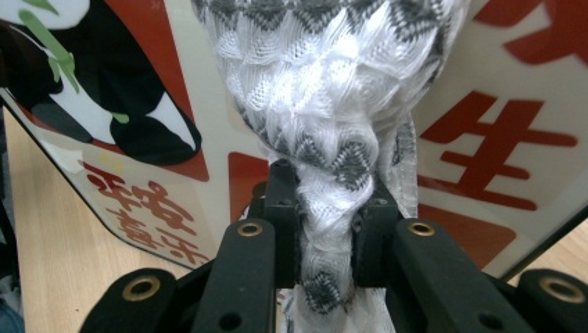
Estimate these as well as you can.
Q: From the camera, how far is the twisted fabric seen at (333, 104)? (in cm) Roughly is fine.
A: Roughly 7 cm from the viewpoint.
Q: From the camera, how far is the point at (219, 79)? (in cm) Roughly is fine.
A: Roughly 12 cm from the viewpoint.
Q: From the camera, how far is the point at (268, 196)? (in cm) Roughly is fine.
A: Roughly 8 cm from the viewpoint.
Q: From the camera, how far is the point at (150, 317)? (in cm) Roughly is fine.
A: Roughly 5 cm from the viewpoint.
